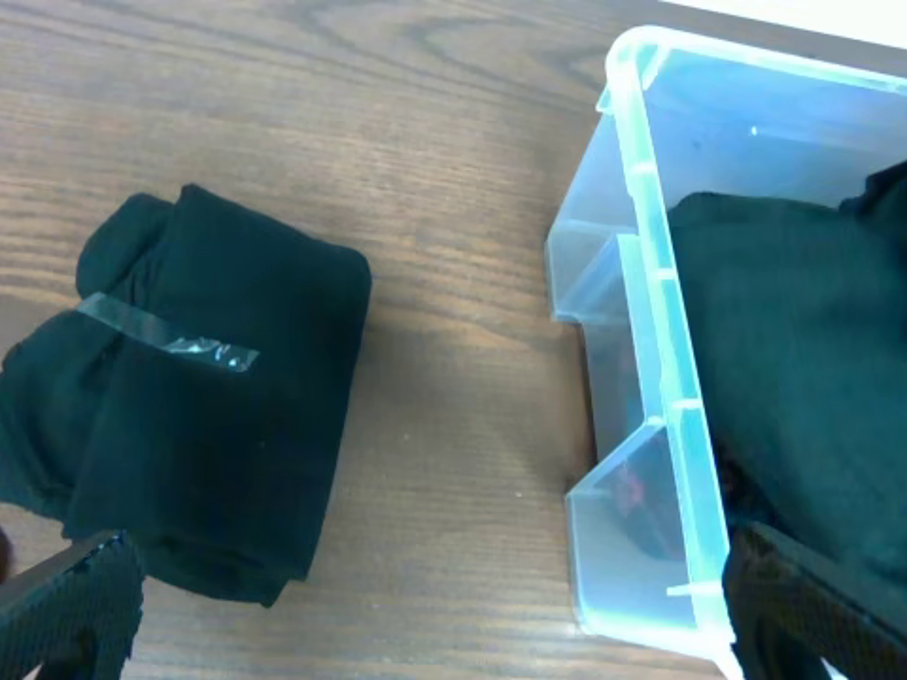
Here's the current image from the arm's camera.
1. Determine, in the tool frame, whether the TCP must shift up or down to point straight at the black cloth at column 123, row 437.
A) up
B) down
B
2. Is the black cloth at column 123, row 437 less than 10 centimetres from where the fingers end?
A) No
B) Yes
A
